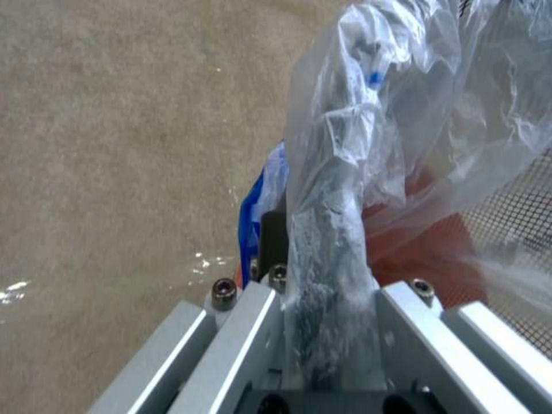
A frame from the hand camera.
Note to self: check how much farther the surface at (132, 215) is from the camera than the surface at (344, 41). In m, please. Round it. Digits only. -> 0.35
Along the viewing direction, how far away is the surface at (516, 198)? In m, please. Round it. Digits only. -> 0.19
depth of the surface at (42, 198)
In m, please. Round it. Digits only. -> 0.42
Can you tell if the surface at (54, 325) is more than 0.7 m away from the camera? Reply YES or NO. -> NO.
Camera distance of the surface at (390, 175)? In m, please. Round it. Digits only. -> 0.14
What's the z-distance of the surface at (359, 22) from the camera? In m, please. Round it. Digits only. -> 0.11
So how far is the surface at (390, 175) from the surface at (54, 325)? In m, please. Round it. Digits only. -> 0.44
